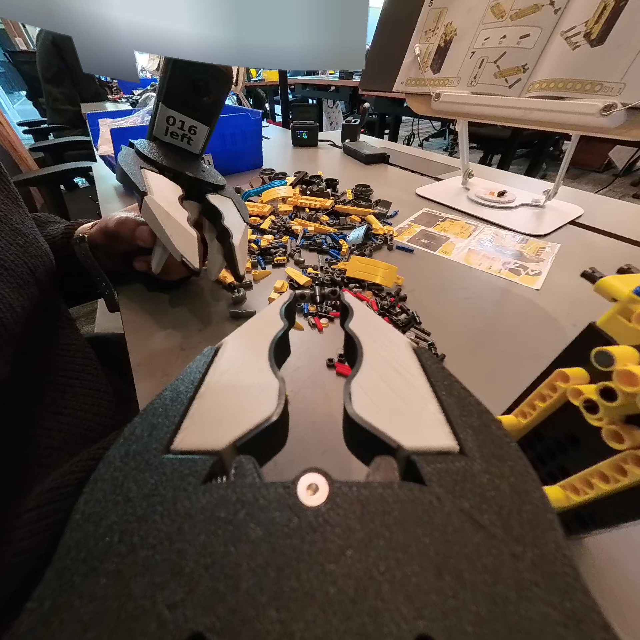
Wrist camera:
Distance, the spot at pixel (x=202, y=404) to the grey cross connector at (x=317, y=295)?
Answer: approximately 9.0 cm
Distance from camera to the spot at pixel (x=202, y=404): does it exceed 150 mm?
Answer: no
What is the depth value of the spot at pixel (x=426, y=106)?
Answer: approximately 40.1 cm
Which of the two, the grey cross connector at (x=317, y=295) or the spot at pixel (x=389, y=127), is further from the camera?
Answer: the spot at pixel (x=389, y=127)
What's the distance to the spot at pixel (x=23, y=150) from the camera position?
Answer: approximately 134.0 cm
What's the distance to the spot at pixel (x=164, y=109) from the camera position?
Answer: approximately 21.6 cm
